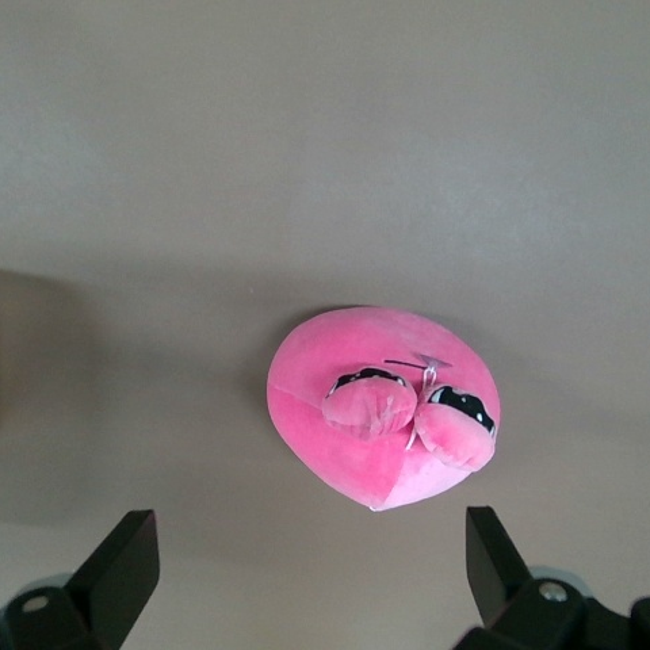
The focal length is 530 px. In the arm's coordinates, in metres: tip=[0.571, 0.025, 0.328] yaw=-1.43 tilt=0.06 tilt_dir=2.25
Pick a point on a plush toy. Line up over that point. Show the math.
Plush toy: pixel (385, 402)
Going straight down, the gripper lands at: (341, 385)
Error right in the image ≈ 0.026 m
Error up in the image ≈ -0.004 m
Image right, in the arm's axes = (cos(yaw), sin(yaw)) = (cos(-1.43), sin(-1.43)) = (0.140, -0.990)
Image up, in the arm's axes = (-sin(yaw), cos(yaw)) = (0.990, 0.140)
Move = error right · image right + error up · image up = 0.026 · (0.140, -0.990) + (-0.004) · (0.990, 0.140) = (0.000, -0.026) m
Target = tip + move = (0.571, 0.025) + (0.000, -0.026) = (0.571, -0.001) m
Distance to move = √(0.000² + (-0.026)²) = 0.026 m
Lined up before moving (within 0.02 m)? 0.026 ≥ 0.02, so no
